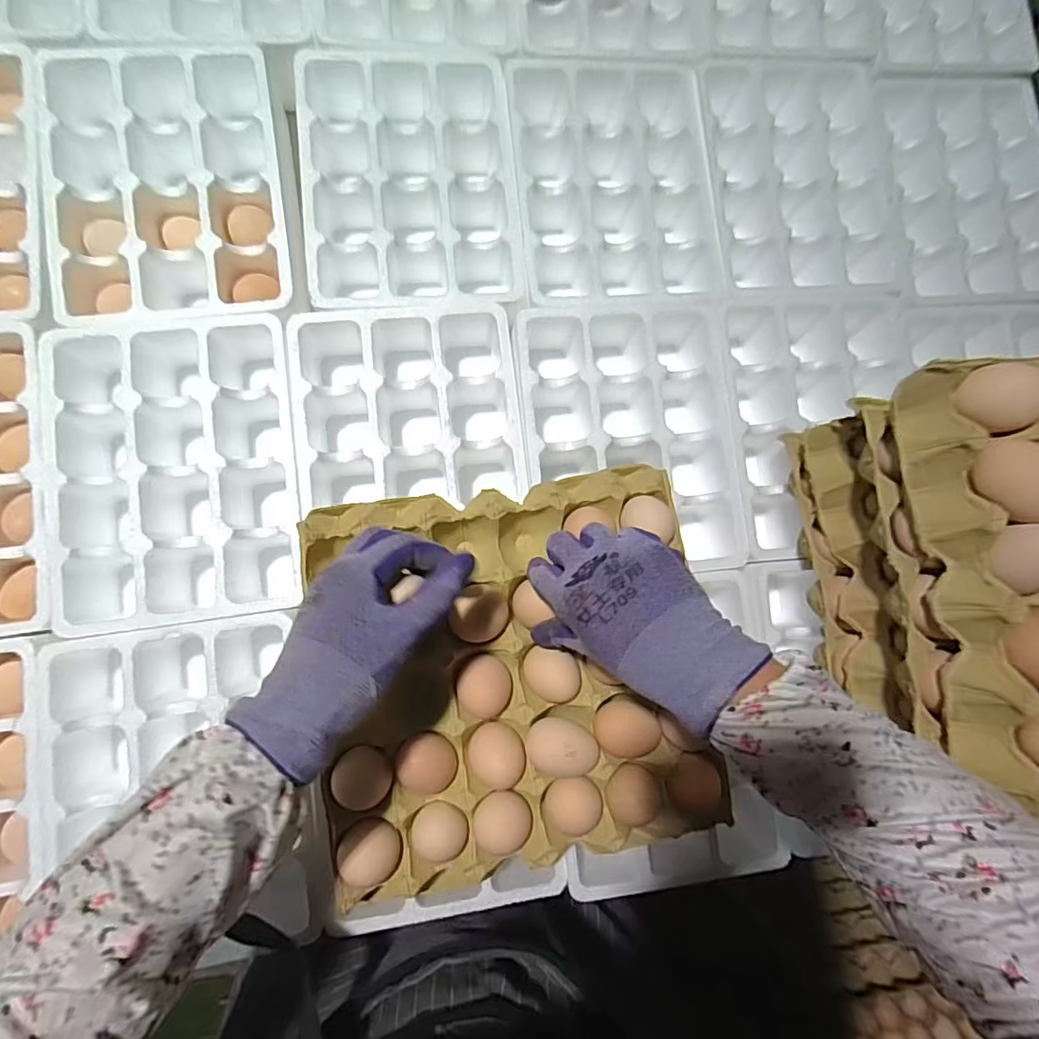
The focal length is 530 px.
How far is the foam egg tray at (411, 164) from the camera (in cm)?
50.0
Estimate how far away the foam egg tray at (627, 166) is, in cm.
51.6
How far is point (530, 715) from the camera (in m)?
0.37
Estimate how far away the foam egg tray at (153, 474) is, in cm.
45.4
